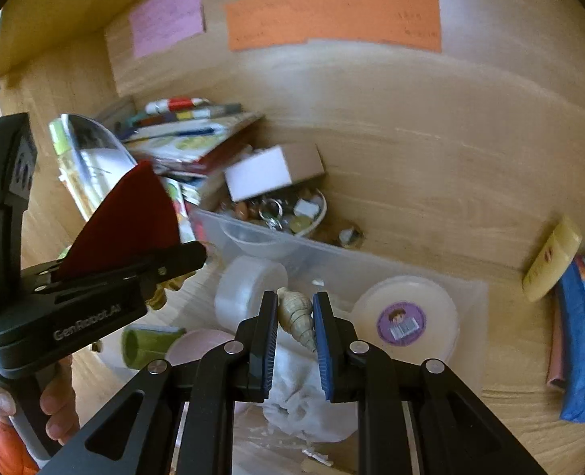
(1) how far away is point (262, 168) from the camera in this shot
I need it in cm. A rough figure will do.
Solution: The camera is 21 cm from point (262, 168).
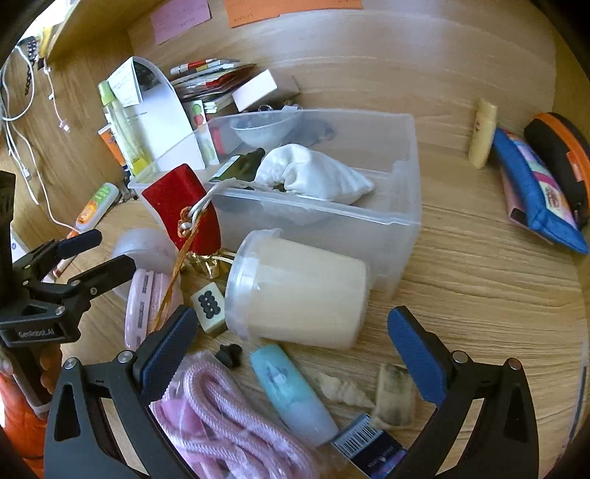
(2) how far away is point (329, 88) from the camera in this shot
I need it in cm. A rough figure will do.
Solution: The camera is 28 cm from point (329, 88).
